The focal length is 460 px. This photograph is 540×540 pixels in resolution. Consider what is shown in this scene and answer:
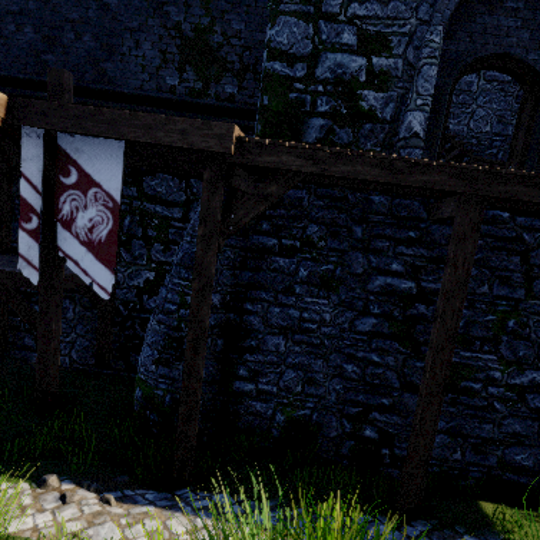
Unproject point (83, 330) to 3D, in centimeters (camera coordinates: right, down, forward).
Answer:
(-544, 183, 1350)

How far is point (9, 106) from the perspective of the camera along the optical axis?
7.65 m

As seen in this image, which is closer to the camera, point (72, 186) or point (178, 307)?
point (72, 186)

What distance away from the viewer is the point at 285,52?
991 cm

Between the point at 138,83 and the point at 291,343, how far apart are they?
25.7ft

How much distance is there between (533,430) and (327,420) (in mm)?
4140

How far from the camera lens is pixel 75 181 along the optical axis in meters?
8.00

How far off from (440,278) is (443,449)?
11.3ft

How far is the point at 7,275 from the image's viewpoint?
9750 millimetres

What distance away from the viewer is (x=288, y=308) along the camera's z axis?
31.1ft

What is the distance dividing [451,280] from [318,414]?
13.3 ft

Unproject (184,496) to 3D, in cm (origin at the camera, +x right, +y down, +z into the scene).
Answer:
(-143, 382, 740)

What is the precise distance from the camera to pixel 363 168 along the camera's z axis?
23.2 feet

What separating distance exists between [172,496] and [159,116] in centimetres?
612

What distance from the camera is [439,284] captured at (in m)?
9.22

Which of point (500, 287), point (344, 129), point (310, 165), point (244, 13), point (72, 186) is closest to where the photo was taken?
point (310, 165)

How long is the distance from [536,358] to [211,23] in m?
10.8

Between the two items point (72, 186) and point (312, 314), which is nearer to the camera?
point (72, 186)

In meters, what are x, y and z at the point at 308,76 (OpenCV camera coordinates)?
(0.82, -3.93, 9.88)

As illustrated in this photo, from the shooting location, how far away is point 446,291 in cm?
704

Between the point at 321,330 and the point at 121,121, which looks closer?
the point at 121,121

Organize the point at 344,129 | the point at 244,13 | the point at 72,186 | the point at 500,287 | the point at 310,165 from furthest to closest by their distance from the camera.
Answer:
1. the point at 244,13
2. the point at 344,129
3. the point at 500,287
4. the point at 72,186
5. the point at 310,165

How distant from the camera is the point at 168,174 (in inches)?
510
